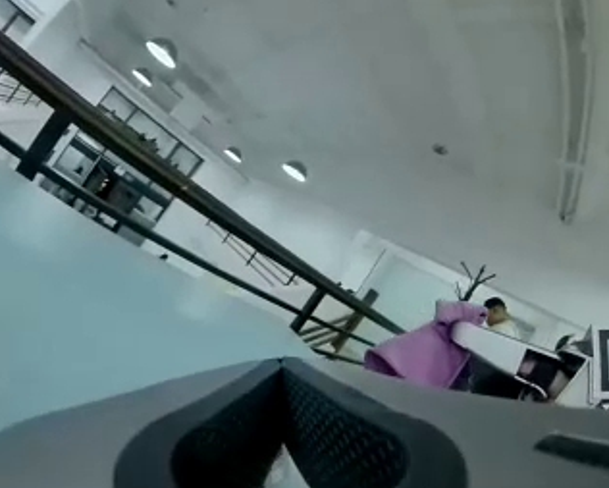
- greater camera distance (pixel <475, 118>, pixel <79, 62>): pixel <79, 62>
- pixel <494, 37> camera range: 1.91 meters
- pixel <421, 340> camera depth: 0.28 meters
- pixel <527, 352> ↔ pixel <494, 37> distance: 2.91 meters
- more distant: pixel <417, 70> or pixel <342, 85>: pixel <342, 85>
- spatial distance pixel <79, 62> to pixel <421, 340>: 6.94 meters
- pixel <475, 118> to pixel <417, 70> straight line: 0.88 meters
- camera range to pixel <527, 352>: 0.22 meters
